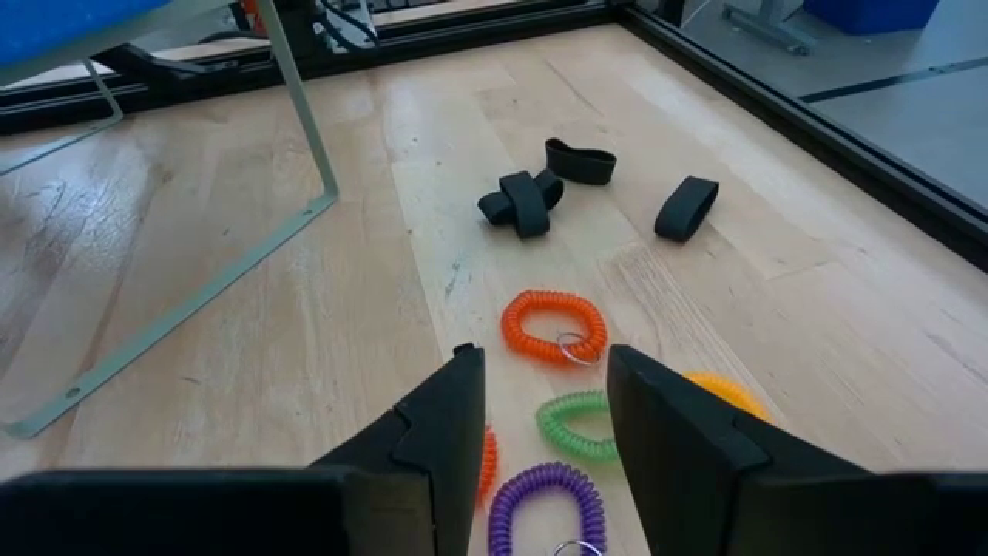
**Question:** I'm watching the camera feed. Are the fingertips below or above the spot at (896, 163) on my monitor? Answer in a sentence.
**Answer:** In the photo, the fingertips are below the spot at (896, 163).

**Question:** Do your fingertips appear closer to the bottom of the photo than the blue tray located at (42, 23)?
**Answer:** Yes.

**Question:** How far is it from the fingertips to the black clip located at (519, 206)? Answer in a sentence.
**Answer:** The gap from the gripper tips to the black clip located at (519, 206) is around 21.8 cm.

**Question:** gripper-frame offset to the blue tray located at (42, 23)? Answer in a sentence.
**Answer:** My fingers reach the blue tray located at (42, 23) once I move 18.0 cm left, 8.1 cm up and 11.0 cm forward.

